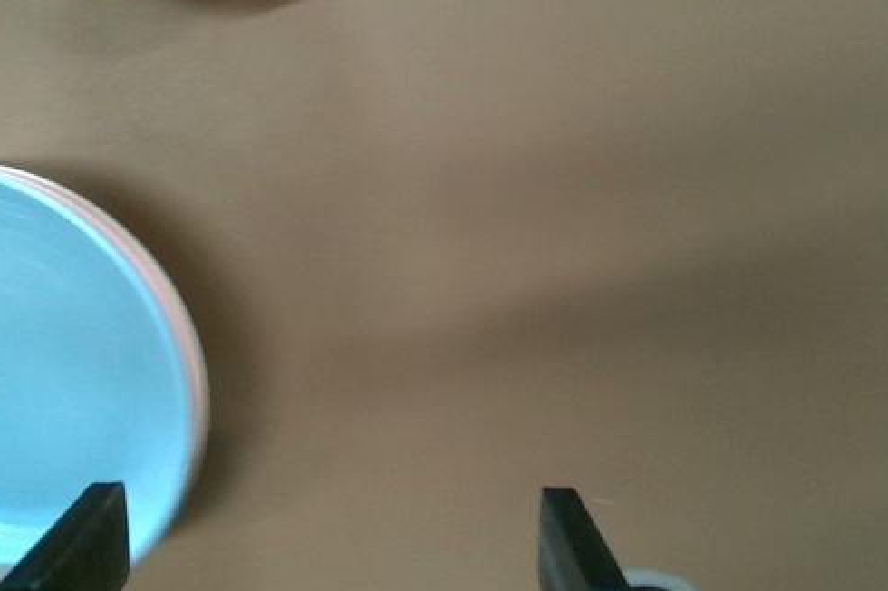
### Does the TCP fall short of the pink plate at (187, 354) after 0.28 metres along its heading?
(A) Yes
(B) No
(B)

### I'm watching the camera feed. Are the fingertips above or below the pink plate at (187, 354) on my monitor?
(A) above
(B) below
(B)

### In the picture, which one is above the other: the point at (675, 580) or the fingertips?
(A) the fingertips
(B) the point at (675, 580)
(A)

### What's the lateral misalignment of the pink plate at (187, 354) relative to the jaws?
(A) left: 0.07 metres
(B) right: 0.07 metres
(A)

